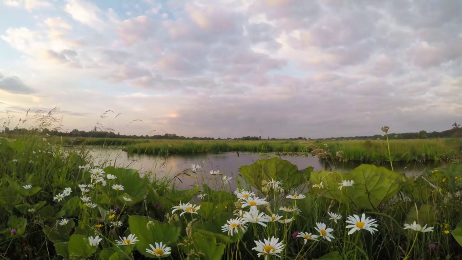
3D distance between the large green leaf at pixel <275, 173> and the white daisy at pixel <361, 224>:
44 centimeters
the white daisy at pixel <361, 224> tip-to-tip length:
5 centimeters
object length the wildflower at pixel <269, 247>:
5 centimeters
